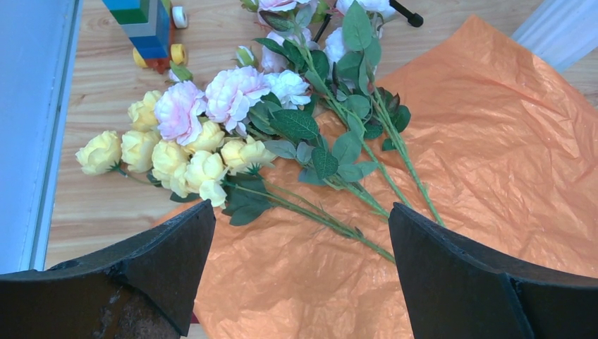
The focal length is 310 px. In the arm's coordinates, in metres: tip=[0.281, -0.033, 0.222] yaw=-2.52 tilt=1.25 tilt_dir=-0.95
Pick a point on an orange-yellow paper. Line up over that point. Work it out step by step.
Orange-yellow paper: at (501, 133)
Where the gripper would land: (299, 252)
Offset right in the picture ≈ 0.252 m
Offset up in the picture ≈ 0.143 m
Picture right, in the arm's axes = (cos(yaw), sin(yaw)) = (cos(-2.52), sin(-2.52)) = (-0.813, -0.582)
Picture up, in the arm's axes = (-sin(yaw), cos(yaw)) = (0.582, -0.813)
Move = offset right * picture right + offset up * picture up = 0.252 * (-0.813, -0.582) + 0.143 * (0.582, -0.813) = (-0.122, -0.263) m
New position = tip + move = (0.281, -0.033) + (-0.122, -0.263) = (0.159, -0.296) m
Distance to move = sqrt((-0.122)^2 + (-0.263)^2) = 0.290 m
Lined up already (within 0.02 m)? 0.290 >= 0.02, so no
